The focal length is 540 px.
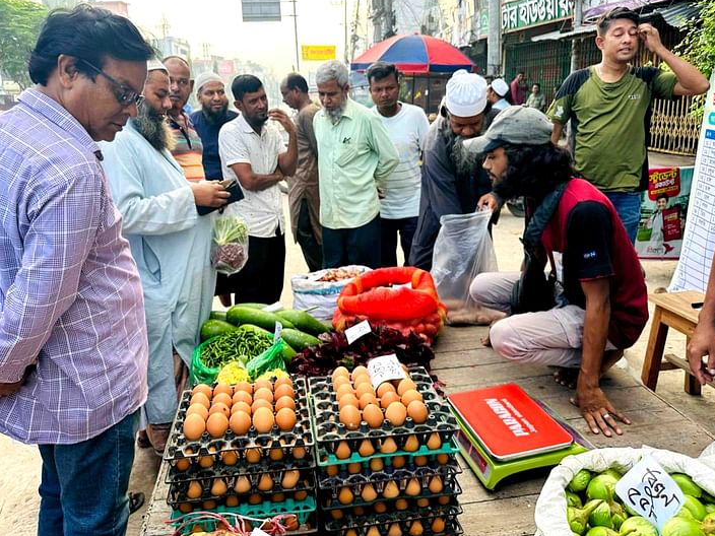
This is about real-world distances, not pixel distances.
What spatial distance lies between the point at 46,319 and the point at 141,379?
415 millimetres

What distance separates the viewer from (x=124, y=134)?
238 centimetres

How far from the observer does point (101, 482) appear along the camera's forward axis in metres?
1.55

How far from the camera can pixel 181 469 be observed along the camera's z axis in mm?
1508

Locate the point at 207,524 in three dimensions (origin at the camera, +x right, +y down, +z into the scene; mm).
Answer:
(-435, 744, 1544)

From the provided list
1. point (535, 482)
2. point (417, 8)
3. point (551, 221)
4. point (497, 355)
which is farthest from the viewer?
point (417, 8)

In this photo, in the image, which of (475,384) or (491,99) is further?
(491,99)

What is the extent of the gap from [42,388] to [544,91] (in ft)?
47.1

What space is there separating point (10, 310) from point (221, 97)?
140 inches

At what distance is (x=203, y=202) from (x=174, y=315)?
0.60 meters

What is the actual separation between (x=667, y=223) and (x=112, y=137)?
18.0 feet

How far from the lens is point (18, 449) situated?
3296mm

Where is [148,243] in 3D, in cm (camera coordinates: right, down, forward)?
(-101, -12, 256)

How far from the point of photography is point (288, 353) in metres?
2.74

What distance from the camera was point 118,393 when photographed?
1521mm

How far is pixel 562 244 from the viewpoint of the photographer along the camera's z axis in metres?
2.31

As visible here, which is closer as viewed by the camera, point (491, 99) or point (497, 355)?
point (497, 355)

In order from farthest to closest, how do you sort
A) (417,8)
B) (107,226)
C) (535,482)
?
(417,8), (535,482), (107,226)

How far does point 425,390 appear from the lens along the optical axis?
181 centimetres

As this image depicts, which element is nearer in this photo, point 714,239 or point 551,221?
point 551,221

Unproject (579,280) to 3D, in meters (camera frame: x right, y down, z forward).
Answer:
(0.94, 0.05, 2.31)

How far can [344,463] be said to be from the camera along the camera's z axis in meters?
1.55

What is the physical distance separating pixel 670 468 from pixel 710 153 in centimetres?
315
